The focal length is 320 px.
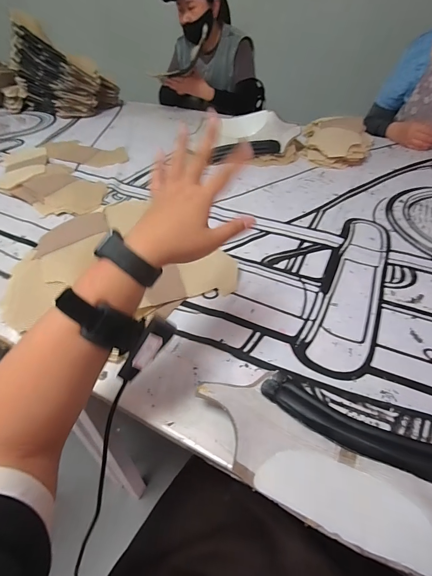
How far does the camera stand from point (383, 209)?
2.564ft

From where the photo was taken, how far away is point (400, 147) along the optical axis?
43.55 inches

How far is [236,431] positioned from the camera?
356 millimetres

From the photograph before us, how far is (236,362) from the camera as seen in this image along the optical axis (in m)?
0.456

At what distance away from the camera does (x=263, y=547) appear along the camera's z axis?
451 mm

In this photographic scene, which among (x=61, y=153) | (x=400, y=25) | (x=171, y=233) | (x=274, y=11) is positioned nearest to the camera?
(x=171, y=233)

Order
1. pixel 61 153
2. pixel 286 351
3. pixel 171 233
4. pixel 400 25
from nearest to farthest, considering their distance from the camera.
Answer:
pixel 171 233, pixel 286 351, pixel 61 153, pixel 400 25

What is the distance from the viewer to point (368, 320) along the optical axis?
0.514 m

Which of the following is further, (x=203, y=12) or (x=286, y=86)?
(x=286, y=86)

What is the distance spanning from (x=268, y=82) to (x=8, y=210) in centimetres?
204.0

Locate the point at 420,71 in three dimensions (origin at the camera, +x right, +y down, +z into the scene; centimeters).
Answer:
(74.3, -78.6, 116.3)

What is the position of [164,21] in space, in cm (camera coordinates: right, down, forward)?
(-36.8, -188.7, 226.7)

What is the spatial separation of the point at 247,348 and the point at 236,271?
15.4cm

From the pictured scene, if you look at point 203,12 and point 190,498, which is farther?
point 203,12

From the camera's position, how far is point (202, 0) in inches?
52.86

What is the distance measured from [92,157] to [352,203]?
0.798 m

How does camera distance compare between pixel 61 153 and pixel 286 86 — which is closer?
pixel 61 153

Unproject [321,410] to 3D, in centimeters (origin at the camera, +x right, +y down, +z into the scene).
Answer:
(13.3, 15.5, 40.4)

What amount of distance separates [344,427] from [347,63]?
2245 millimetres

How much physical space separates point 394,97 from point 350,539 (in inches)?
58.01

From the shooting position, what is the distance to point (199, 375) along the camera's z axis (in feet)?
1.434

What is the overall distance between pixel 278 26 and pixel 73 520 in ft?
8.648

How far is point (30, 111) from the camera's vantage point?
56.75 inches
